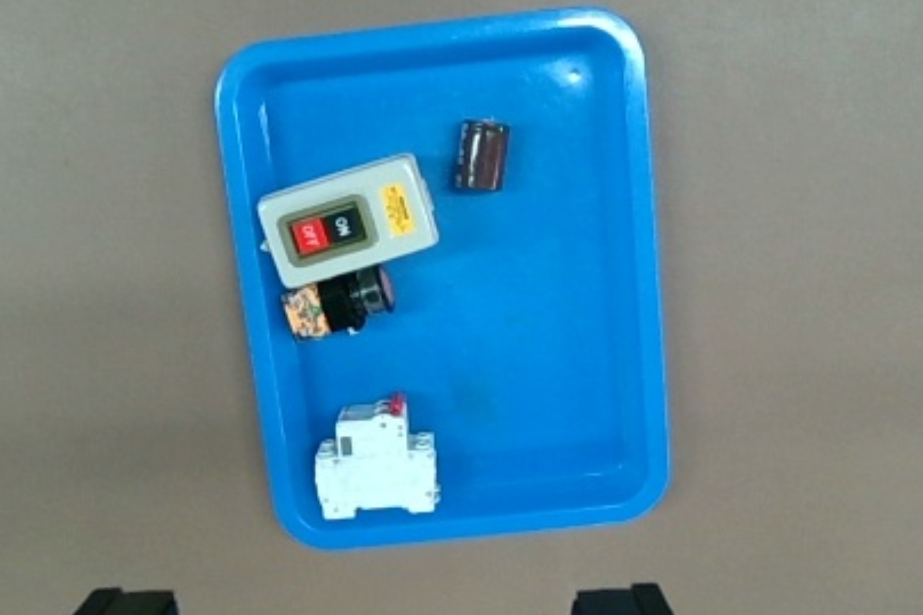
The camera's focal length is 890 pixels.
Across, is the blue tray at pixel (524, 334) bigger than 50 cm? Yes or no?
no

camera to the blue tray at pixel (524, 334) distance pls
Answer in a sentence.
In camera coordinates, the blue tray at pixel (524, 334) has a depth of 59.6 cm.

